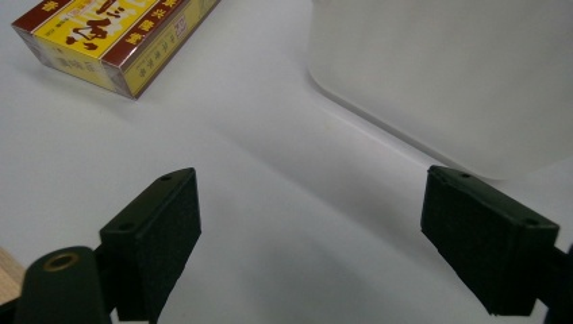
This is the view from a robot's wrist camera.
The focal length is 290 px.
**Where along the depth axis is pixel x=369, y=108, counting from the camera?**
Approx. 6 in.

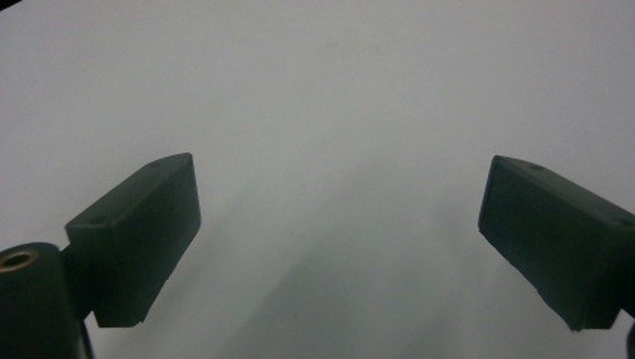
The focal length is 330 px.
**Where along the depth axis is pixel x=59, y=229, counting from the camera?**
Approx. 6 in.

